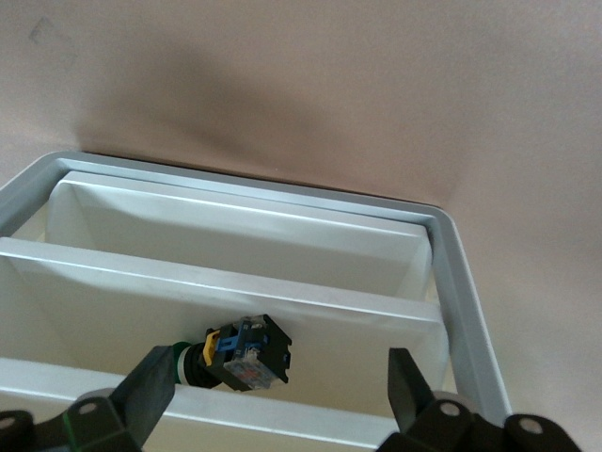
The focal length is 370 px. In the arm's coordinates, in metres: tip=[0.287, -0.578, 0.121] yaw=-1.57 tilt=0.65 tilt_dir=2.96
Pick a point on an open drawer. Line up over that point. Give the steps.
Open drawer: at (245, 282)
Spot straight below the gripper: (294, 292)
Error right in the picture ≈ -0.027 m
Error up in the picture ≈ 0.003 m
Picture right, in the arm's axes = (cos(yaw), sin(yaw)) = (cos(-1.57), sin(-1.57)) = (0.001, -1.000)
Picture up, in the arm's axes = (-sin(yaw), cos(yaw)) = (1.000, 0.001)
Move = error right × picture right + error up × picture up = -0.027 × (0.001, -1.000) + 0.003 × (1.000, 0.001) = (0.003, 0.027) m
New position = tip + move = (0.287, -0.578) + (0.003, 0.027) = (0.290, -0.551) m
Distance to move = √(0.003² + 0.027²) = 0.027 m
Already lined up (within 0.02 m)? 0.027 ≥ 0.02, so no
